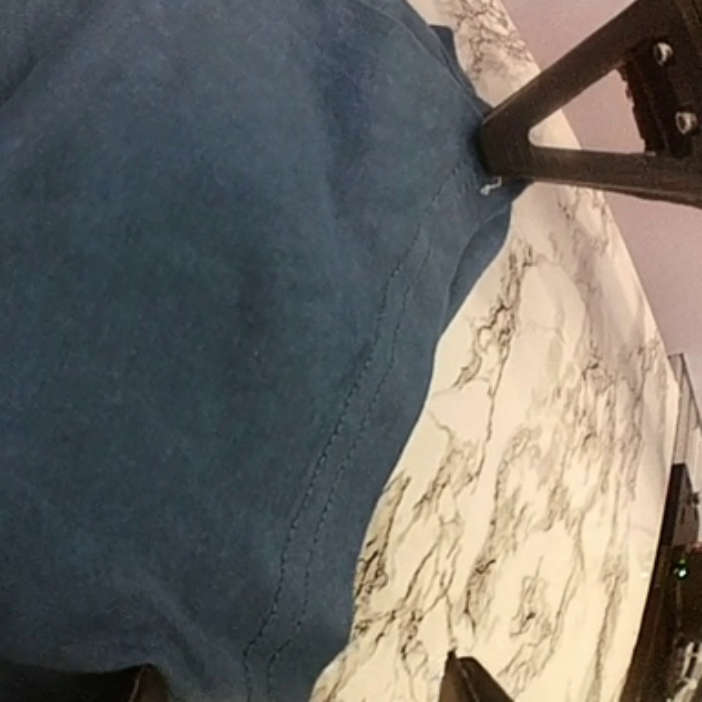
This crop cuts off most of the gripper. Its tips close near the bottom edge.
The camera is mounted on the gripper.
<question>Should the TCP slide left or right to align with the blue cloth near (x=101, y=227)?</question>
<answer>left</answer>
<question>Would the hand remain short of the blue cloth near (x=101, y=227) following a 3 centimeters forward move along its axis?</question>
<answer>yes</answer>
